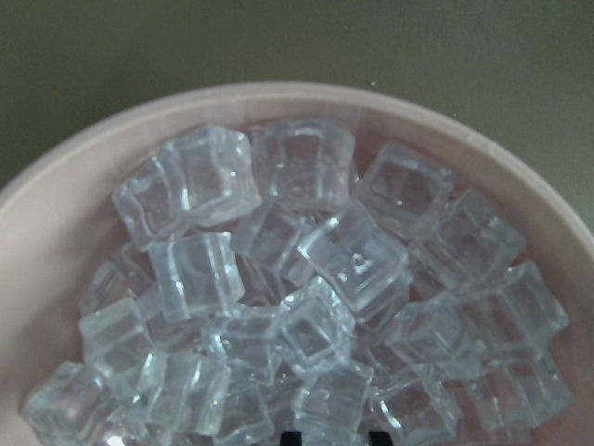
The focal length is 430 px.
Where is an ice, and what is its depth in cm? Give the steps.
Position in the image: (199, 281)
Edges: (158, 285), (236, 266)
Size in the image = √((236 − 158)² + (285 − 266)²) = 80 px
Real size ≈ 2.5 cm
Depth = focal length × real size / size in the image = 430 × 2.5 / 80 = 13.4 cm
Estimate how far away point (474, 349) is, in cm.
13.7
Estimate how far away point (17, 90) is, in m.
0.190
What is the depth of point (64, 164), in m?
0.101
